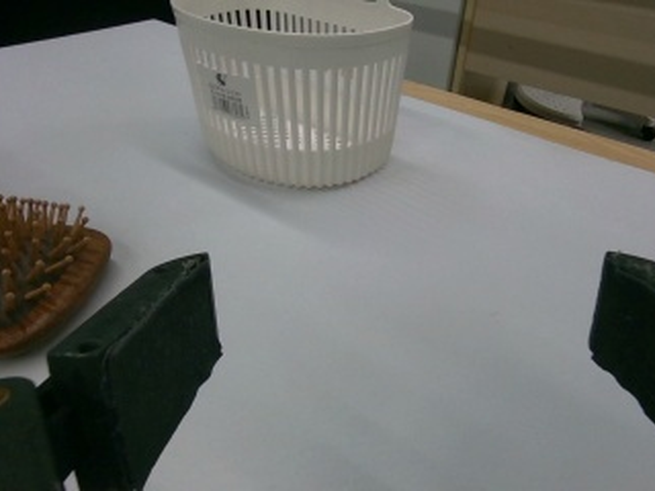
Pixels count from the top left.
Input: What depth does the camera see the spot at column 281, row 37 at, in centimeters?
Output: I'd say 23.8 centimeters.
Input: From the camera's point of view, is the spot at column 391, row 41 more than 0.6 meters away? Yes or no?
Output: No.
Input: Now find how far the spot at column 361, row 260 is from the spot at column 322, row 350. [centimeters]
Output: 6.5 centimeters
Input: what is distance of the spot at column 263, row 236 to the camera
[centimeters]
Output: The camera is 26.7 centimeters from the spot at column 263, row 236.
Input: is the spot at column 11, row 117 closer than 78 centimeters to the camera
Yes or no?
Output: Yes.
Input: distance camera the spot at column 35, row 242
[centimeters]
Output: 22.3 centimeters.
